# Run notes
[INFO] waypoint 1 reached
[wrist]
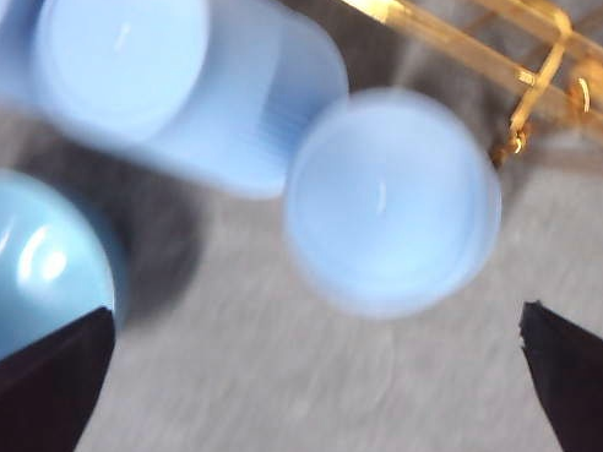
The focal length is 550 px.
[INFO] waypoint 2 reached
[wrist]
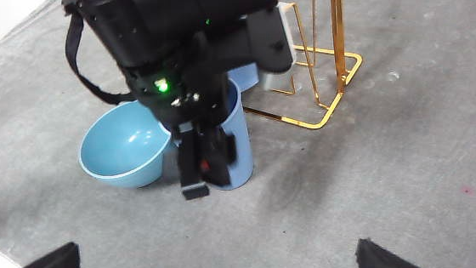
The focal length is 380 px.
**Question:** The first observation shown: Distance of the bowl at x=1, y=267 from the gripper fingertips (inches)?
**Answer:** 10.1 inches.

